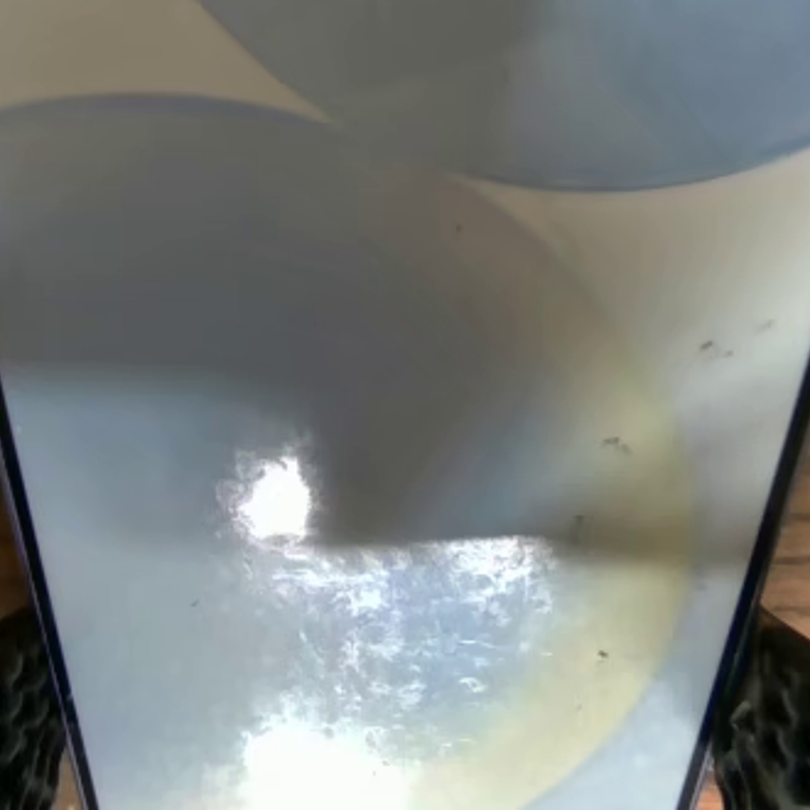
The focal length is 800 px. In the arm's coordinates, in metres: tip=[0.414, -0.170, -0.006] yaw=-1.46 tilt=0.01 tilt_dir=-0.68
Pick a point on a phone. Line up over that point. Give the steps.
Phone: at (411, 192)
Where the gripper would land: (353, 652)
Offset right in the picture ≈ 0.004 m
Offset up in the picture ≈ 0.056 m
Picture right, in the arm's axes = (cos(yaw), sin(yaw)) = (cos(-1.46), sin(-1.46)) = (0.111, -0.994)
Picture up, in the arm's axes = (-sin(yaw), cos(yaw)) = (0.994, 0.111)
Move = offset right × picture right + offset up × picture up = 0.004 × (0.111, -0.994) + 0.056 × (0.994, 0.111) = (0.056, 0.002) m
Goal = tip + move = (0.414, -0.170) + (0.056, 0.002) = (0.470, -0.168) m
Length of the move = √(0.056² + 0.002²) = 0.056 m
Lined up before moving (within 0.02 m)? 0.056 ≥ 0.02, so no
